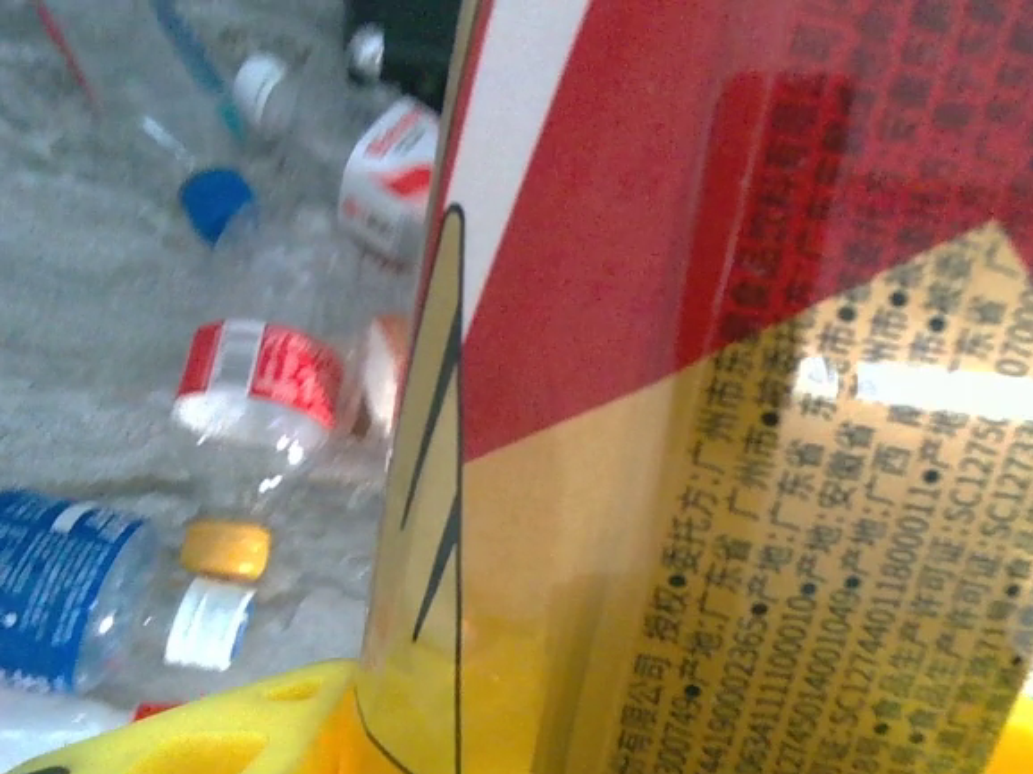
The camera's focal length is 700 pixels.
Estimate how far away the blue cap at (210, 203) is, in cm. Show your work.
Physical size ≈ 3.0 cm
Edges: (190, 218), (246, 179)
Apparent size = √((246 − 190)² + (218 − 179)²) = 68 px
Depth = focal length × physical size / apparent size = 700 × 3.0 / 68 = 30.9 cm
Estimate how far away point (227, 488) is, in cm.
30.6
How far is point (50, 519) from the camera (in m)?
0.23
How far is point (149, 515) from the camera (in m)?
0.29
